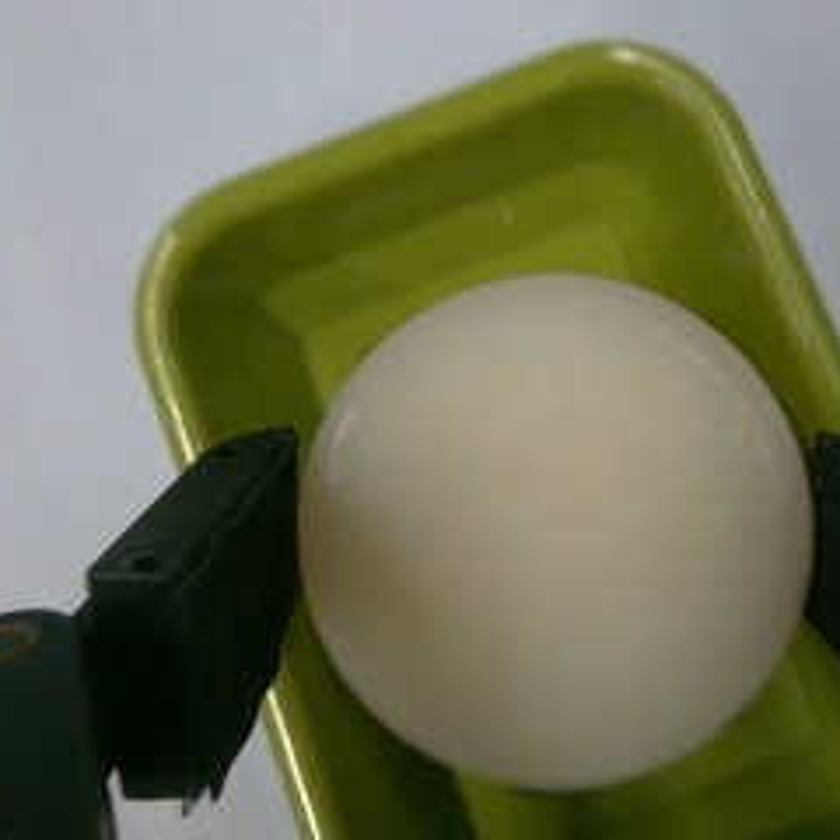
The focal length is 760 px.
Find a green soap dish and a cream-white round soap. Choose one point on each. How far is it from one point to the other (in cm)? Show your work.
Green soap dish: pixel (575, 166), depth ≈ 12.6 cm
Cream-white round soap: pixel (554, 498), depth ≈ 7.3 cm
Difference across the image ≈ 5.1 cm
Depth difference = 12.6 - 7.3 = 5.3 cm
Distance = √(difference across the image² + depth difference²) = √(5.1² + 5.3²) = 7.4 cm
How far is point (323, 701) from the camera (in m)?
0.108
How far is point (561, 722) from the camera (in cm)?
7.3
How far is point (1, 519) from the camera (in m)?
0.147
